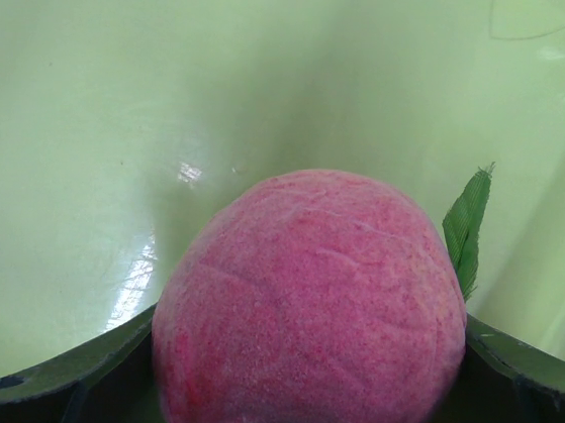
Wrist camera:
Question: How far away from the fingertips is the green tub at (77,121)?
Options: 2.0 inches | 12.8 inches | 3.7 inches | 6.9 inches
Answer: 3.7 inches

Question: what is distance of the pink peach at (310,314) to the camera
Options: 1.2 inches | 1.9 inches | 3.2 inches | 5.4 inches
Answer: 3.2 inches

